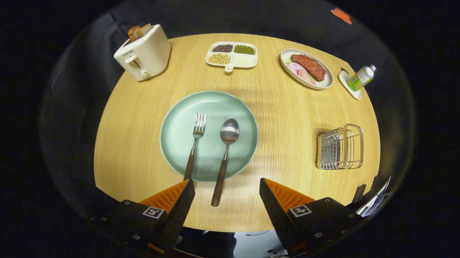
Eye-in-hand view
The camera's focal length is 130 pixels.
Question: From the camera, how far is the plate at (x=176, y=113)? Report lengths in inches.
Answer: 10.7 inches.

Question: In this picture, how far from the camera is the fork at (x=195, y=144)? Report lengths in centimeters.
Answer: 24.9 centimeters.

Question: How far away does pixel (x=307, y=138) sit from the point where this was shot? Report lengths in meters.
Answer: 0.275 meters.

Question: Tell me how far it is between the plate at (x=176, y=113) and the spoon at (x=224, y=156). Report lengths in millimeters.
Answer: 153 millimeters.

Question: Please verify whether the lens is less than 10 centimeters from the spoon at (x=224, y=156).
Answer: No.

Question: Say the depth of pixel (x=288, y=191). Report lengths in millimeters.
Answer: 103 millimeters.

